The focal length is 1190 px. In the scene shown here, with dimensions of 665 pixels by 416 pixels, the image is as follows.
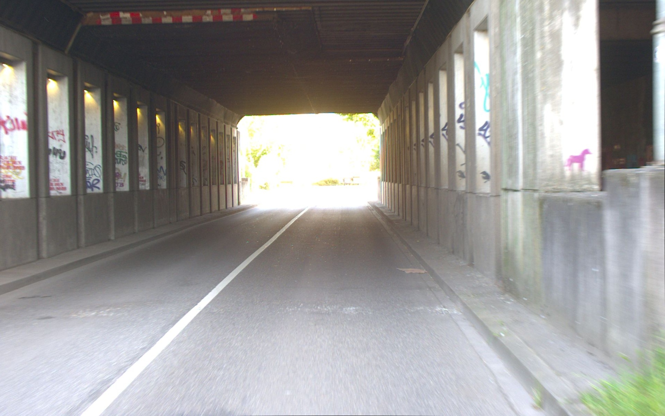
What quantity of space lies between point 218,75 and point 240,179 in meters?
19.9

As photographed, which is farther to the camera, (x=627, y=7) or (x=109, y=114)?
(x=109, y=114)

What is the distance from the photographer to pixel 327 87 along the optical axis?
42.5 meters

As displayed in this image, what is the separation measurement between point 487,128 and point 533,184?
4.65 metres

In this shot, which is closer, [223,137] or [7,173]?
[7,173]

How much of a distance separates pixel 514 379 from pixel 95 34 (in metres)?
16.9

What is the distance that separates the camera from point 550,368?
28.5 feet

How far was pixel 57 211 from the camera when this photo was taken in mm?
21276

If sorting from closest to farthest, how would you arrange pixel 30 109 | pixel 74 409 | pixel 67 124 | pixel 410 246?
pixel 74 409 < pixel 30 109 < pixel 67 124 < pixel 410 246

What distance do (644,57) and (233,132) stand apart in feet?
93.1

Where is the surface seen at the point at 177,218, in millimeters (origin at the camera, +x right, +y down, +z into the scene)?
(-4609, 455, 35693)

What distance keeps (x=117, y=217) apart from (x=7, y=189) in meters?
8.39

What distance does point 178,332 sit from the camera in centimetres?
1180

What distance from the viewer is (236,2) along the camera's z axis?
2252 centimetres

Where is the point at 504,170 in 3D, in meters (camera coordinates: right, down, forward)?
(2.16, -0.41, 14.78)

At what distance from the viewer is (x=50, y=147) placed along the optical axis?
69.6ft

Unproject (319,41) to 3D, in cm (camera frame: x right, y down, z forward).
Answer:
(-24, -382, 2819)

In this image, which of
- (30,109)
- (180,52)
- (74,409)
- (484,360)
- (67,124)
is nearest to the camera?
(74,409)

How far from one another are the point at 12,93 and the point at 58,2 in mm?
2058

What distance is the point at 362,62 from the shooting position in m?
32.9

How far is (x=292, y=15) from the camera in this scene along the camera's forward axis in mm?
24413

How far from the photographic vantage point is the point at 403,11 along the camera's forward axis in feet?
79.4

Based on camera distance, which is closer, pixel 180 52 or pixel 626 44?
pixel 626 44
